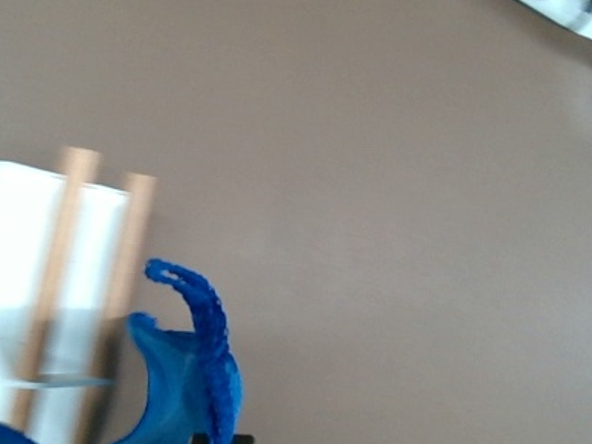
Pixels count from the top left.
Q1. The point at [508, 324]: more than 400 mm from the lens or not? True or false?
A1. true

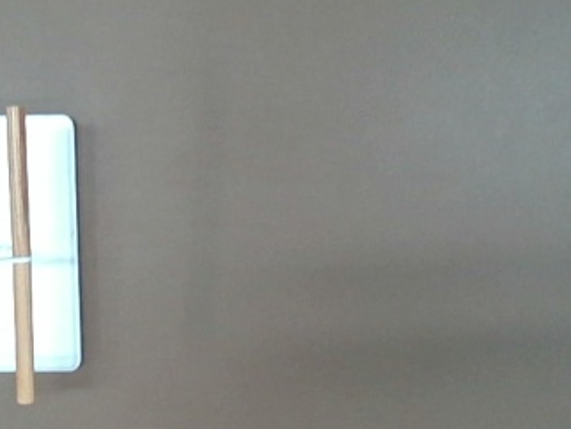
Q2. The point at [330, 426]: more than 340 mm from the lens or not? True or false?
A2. true

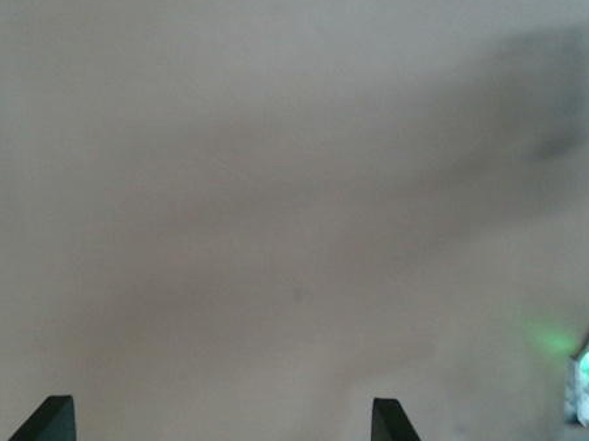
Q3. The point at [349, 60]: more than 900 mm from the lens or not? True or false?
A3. false

